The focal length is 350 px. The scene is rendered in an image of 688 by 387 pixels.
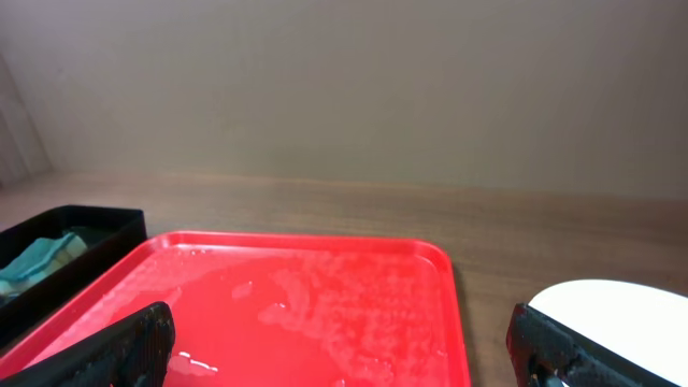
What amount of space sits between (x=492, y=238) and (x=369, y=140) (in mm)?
266

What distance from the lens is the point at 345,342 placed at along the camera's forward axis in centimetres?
31.7

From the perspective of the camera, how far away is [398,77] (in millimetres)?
558

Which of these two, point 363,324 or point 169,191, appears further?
point 169,191

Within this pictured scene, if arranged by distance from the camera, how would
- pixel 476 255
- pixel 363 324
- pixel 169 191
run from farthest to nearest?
1. pixel 169 191
2. pixel 476 255
3. pixel 363 324

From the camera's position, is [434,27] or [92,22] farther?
[92,22]

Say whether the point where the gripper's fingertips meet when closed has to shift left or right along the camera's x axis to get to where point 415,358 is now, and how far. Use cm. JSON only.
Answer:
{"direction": "right", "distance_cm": 6.4}

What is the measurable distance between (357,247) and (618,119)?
0.425 metres

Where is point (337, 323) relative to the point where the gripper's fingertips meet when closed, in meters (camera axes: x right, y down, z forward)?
(-0.004, 0.092, 0.244)

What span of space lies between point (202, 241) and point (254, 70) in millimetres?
315

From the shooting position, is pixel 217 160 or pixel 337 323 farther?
pixel 217 160

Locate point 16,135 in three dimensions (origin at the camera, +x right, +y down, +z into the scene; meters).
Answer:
(-0.746, -0.130, 0.796)

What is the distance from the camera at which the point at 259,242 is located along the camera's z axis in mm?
470

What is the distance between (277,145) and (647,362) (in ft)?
1.910

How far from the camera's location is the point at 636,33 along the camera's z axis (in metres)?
0.455

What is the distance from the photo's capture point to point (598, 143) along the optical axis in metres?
0.521

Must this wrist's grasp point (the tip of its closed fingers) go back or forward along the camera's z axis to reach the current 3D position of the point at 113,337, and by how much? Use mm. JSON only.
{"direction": "back", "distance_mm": 24}

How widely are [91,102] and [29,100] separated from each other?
0.179 meters

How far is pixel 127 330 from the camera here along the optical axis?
7.5cm

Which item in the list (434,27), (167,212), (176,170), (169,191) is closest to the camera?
(434,27)

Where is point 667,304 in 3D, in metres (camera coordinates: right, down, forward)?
(0.288, 0.099, 0.306)

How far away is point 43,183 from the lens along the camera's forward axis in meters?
0.773

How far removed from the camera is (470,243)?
17.62 inches

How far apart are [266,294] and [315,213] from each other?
19.2 cm

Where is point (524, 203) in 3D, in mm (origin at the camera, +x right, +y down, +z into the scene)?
(282, 18, 533)

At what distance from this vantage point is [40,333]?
1.107 ft

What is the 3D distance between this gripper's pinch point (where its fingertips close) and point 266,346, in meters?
0.257
